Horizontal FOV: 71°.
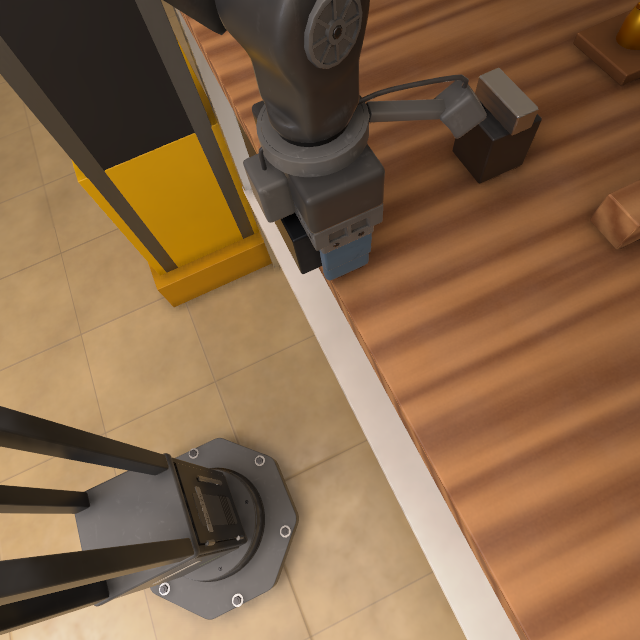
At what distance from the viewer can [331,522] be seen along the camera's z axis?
110.0 centimetres

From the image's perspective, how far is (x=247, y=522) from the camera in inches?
40.04

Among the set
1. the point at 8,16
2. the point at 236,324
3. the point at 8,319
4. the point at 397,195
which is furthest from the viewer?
the point at 8,319

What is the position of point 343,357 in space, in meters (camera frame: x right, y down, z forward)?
(0.046, 0.074, 0.882)

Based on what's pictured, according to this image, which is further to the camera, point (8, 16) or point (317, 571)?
point (317, 571)

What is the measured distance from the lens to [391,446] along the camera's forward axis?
2.645 ft

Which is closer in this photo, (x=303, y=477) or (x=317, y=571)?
(x=317, y=571)

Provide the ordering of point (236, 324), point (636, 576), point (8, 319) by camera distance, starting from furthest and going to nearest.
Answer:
point (8, 319)
point (236, 324)
point (636, 576)

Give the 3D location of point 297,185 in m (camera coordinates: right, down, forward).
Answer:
(-0.014, -0.082, 0.273)

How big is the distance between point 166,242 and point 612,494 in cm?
111.8

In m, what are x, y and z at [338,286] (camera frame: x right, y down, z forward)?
(0.016, -0.029, 0.393)

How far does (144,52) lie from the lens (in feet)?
2.543

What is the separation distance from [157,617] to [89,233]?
3.855 ft

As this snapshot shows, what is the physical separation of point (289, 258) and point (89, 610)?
966 mm

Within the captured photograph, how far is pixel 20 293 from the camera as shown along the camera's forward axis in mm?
1463

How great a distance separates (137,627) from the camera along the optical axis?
3.452 feet

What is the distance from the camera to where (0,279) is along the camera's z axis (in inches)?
58.80

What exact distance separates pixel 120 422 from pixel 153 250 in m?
0.489

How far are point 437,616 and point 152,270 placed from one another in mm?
1139

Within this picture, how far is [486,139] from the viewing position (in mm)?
379

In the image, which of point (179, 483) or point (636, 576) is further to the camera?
point (179, 483)

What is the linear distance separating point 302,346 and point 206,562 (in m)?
0.595

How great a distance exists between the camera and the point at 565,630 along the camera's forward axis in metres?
0.281
